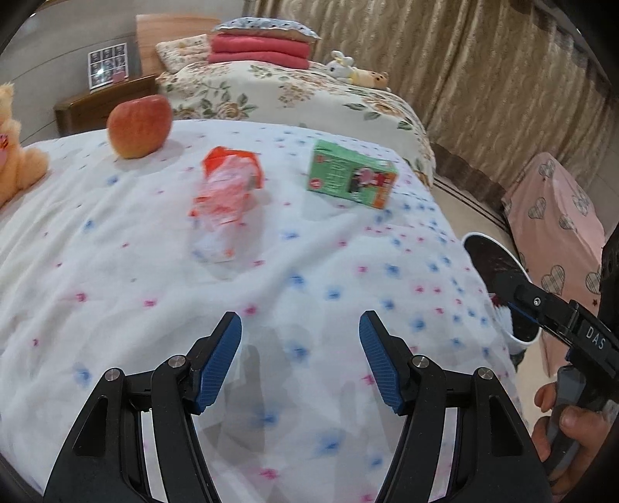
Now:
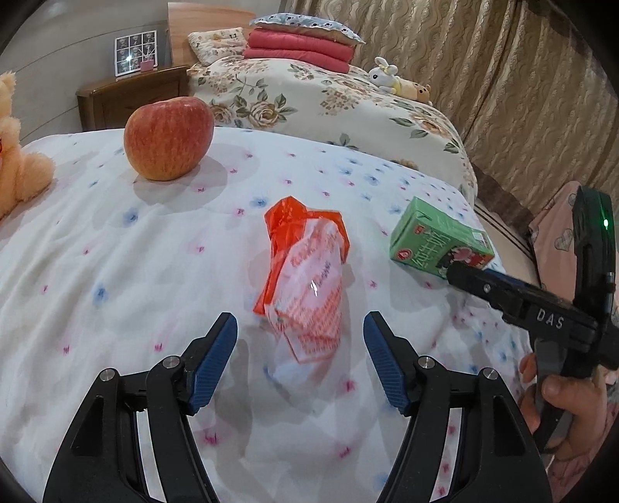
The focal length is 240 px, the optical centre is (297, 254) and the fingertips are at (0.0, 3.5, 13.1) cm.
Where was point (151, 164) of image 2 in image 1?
[127, 144]
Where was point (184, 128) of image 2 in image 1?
[151, 115]
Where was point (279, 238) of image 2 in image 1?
[208, 168]
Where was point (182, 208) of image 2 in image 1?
[151, 171]
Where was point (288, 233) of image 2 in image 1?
[214, 164]
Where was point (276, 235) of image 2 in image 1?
[207, 167]
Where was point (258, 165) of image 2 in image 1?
[207, 141]
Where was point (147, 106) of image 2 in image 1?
[123, 103]
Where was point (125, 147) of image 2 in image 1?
[108, 135]
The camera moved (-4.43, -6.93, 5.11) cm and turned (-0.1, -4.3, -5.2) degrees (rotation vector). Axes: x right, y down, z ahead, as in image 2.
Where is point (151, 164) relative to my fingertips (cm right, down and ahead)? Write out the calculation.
Match in image 1: (127, 144)
Lens distortion: too large to triangulate
Depth by eye ≈ 17.1 cm
Right of the camera ≈ -12.9 cm
Down from the camera ≈ -7.9 cm
Offset = (right, down, depth) - fingertips = (-12.9, -7.9, 17.1) - (0.0, 3.5, 13.1) = (-12.9, -11.4, 4.0) cm
Would closing now pinch that exact spot? no
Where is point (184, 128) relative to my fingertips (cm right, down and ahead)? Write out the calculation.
Match in image 1: (151, 115)
Lens distortion: too large to triangulate
Depth by eye ≈ 16.2 cm
Right of the camera ≈ -9.4 cm
Down from the camera ≈ -10.4 cm
Offset = (right, down, depth) - fingertips = (-9.4, -10.4, 16.2) - (0.0, 3.5, 13.1) = (-9.4, -13.9, 3.1) cm
Would closing now pinch that exact spot? no
